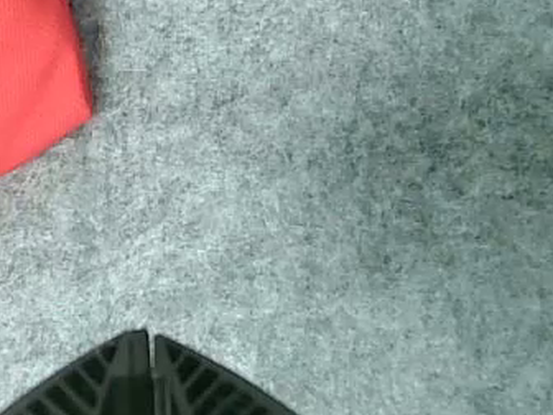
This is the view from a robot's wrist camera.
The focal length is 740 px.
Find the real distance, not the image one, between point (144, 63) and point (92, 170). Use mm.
35 millimeters or so.
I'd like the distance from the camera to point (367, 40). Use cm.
It's 21.8 centimeters away.
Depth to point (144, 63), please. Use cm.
Depth: 22.0 centimeters.
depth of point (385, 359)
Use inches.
Its depth is about 8.5 inches.
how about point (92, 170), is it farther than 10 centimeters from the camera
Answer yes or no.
Yes.
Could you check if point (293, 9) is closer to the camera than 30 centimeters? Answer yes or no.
Yes.
